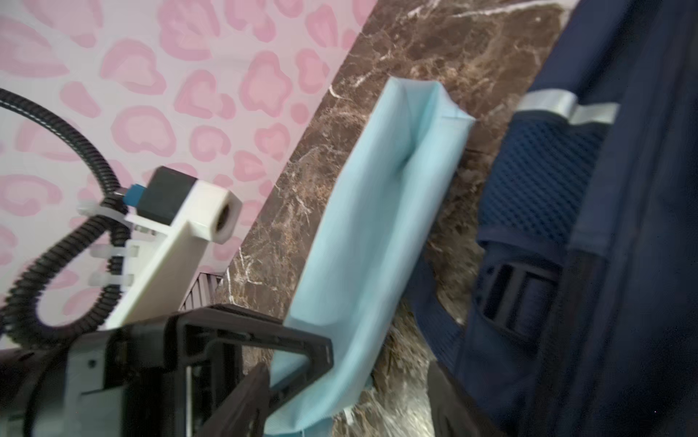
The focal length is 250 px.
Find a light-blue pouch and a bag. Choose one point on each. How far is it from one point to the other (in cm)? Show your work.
Light-blue pouch: at (364, 204), depth ≈ 13.8 cm
Bag: at (573, 354), depth ≈ 8.3 cm
Gap in the image plane ≈ 8.4 cm
Depth gap = 13.8 − 8.3 = 5.5 cm
Total distance = √(gap in the image plane² + depth gap²) = √(8.4² + 5.5²) = 10.0 cm
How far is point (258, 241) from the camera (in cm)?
37.6
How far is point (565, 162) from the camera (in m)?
0.118
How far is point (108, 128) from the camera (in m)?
0.333
